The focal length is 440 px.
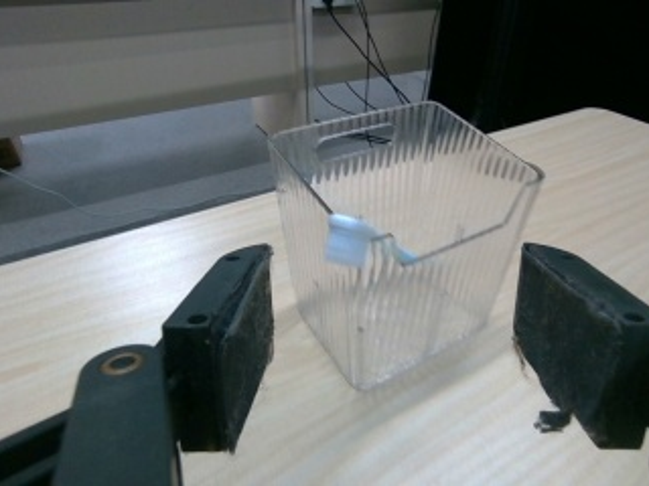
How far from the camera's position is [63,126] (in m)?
1.304

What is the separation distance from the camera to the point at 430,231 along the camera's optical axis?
0.288 meters

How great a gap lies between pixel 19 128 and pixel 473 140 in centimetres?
139.7

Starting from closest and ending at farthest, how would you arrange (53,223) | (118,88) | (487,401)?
(487,401) → (118,88) → (53,223)

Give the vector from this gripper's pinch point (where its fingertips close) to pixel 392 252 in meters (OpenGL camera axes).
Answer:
(0.008, 0.004, -0.063)

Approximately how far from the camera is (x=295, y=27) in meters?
1.496

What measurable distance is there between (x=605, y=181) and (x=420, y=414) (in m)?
0.333

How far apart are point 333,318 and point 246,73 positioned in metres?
1.423

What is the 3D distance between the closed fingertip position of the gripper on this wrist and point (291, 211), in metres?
0.123

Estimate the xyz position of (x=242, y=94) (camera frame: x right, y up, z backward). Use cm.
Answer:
(-27.4, 50.4, -151.3)

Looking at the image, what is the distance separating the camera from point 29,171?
186.2 centimetres

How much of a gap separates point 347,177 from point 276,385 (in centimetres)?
12.3

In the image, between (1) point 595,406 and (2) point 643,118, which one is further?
(2) point 643,118

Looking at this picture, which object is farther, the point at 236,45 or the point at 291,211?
the point at 236,45

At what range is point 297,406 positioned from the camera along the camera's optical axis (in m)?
0.228

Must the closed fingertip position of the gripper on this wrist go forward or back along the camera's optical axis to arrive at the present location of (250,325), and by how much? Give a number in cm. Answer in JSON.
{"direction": "back", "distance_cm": 2.6}

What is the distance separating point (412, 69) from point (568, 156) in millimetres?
1504

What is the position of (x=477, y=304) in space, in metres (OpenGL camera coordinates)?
(0.086, -0.035, -0.241)

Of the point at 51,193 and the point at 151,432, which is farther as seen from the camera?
the point at 51,193

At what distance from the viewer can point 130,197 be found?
1699 mm

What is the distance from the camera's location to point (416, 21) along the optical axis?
1703 mm

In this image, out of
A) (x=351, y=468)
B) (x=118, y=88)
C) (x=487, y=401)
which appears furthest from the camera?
(x=118, y=88)

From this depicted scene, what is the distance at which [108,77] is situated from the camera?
1.278 meters

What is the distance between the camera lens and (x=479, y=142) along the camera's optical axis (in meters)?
0.234

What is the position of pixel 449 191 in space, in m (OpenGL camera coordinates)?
(0.076, 0.032, -0.264)

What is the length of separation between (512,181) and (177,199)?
1.597 meters

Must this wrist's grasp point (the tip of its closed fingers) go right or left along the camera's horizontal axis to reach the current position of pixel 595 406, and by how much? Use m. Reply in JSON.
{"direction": "right", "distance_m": 0.027}
